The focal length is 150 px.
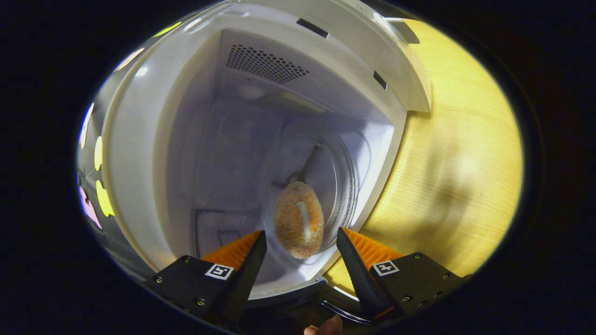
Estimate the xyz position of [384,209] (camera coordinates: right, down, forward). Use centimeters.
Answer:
(10.9, 5.6, 16.3)

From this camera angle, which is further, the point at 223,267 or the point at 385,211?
the point at 385,211

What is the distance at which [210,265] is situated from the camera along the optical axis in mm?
64

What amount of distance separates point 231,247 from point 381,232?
0.174 metres

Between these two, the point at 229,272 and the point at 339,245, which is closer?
the point at 229,272

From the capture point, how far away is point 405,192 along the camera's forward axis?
0.147m

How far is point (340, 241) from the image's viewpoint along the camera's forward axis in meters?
0.131

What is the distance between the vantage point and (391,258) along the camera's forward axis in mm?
76

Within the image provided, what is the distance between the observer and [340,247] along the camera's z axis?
12.8 centimetres

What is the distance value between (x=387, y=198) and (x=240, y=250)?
17.5 centimetres

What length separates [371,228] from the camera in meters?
0.168

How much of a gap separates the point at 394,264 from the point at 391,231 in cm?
10.4

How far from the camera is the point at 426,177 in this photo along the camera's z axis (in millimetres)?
127

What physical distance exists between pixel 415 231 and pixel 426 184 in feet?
0.212

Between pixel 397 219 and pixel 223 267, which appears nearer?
pixel 223 267

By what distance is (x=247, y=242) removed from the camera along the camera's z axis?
11.3cm

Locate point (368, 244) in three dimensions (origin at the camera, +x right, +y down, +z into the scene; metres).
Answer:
(0.059, 0.072, 0.103)

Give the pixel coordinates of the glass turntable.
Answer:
(325, 172)
